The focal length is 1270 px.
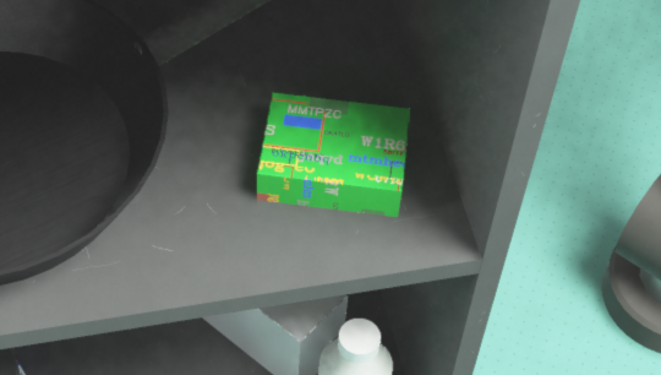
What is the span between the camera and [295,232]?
2.567 feet

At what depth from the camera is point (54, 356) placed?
41.11 inches

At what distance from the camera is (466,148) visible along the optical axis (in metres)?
0.776

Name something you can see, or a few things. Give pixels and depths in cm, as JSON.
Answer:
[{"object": "box", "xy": [333, 155], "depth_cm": 78.5}]

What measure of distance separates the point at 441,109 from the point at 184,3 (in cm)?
20.7

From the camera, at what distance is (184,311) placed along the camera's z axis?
2.463ft

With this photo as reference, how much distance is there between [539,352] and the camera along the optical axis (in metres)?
1.088

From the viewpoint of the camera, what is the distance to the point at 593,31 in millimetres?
1323

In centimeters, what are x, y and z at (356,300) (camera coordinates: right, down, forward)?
(2.3, 9.8, 109.2)

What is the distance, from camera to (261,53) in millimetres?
872

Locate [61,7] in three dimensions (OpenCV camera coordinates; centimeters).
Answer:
(-17.8, -11.9, 83.9)

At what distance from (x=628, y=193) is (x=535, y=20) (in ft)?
1.981

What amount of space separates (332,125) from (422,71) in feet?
0.294

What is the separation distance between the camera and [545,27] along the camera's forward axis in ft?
2.028
